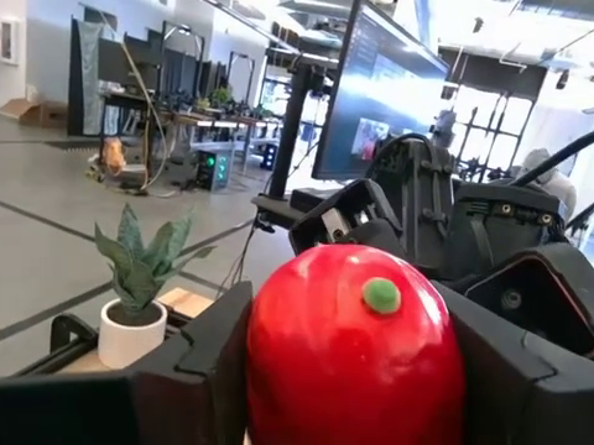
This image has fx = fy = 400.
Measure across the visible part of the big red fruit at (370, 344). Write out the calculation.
True size ≈ 4.3 cm
Opposite edges: (248, 344), (456, 344)
Size in pixels = 456 - 248 = 208 px
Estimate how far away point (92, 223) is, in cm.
331.8
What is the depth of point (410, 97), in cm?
123.4
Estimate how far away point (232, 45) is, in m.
5.63
